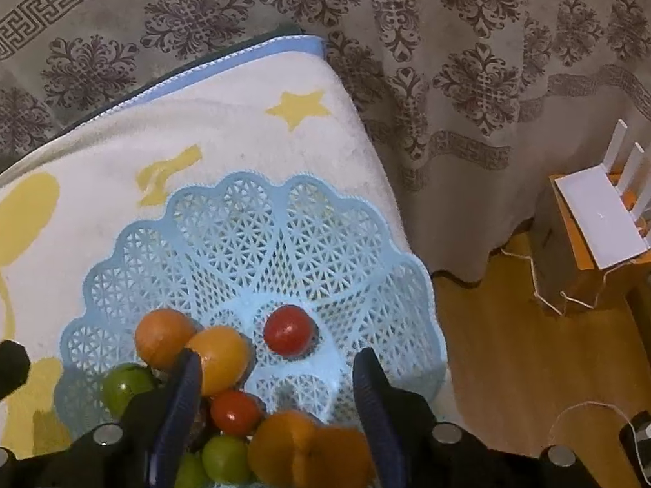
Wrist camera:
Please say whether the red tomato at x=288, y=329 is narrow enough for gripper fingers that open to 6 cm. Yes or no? Yes.
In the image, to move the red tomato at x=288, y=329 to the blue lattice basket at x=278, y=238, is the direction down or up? Up.
